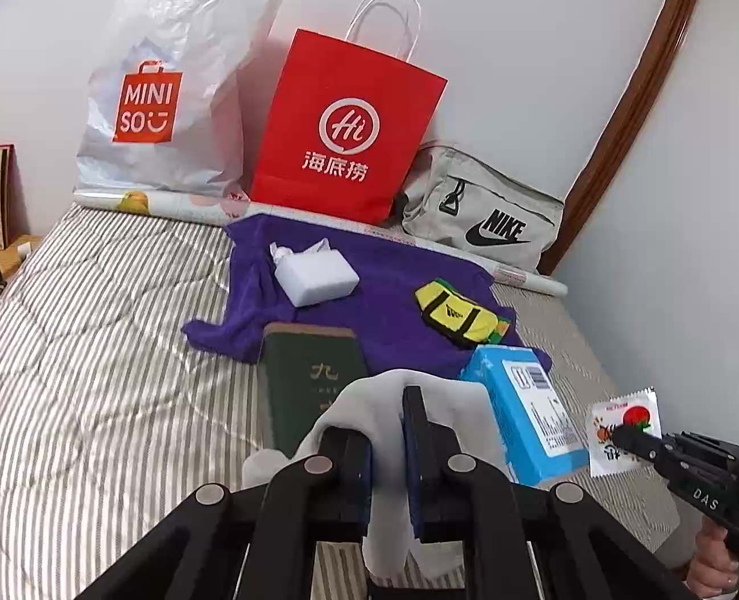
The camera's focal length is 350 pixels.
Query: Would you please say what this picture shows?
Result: It shows a gripper holding a white cloth over a striped bed cover, with several bags, a purple cloth and various small items laid out around it.
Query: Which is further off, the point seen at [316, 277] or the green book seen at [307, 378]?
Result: the point seen at [316, 277]
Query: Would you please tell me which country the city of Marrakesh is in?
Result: Marrakesh is in Morocco.
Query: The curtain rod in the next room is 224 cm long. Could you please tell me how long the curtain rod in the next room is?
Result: The curtain rod in the next room is 224 cm long.
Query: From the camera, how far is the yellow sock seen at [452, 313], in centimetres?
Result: 43.4 centimeters
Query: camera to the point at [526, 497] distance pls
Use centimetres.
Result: 6.4 centimeters
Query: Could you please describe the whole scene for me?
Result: A striped, quilted bed cover holds a purple cloth, a dark green book, a blue package and a few smaller items. Three bags stand against a pale wall at the back, behind a long rolled-up tube. In the foreground, a black gripper grasps a white cloth, while another gripper at the right holds a small white packet.
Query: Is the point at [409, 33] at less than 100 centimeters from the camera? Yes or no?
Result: yes
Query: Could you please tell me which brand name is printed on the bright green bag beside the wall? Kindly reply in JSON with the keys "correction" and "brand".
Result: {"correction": "The bag with the brand name Nike is not bright green; it is a pale grey or beige colour.", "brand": "Nike"}
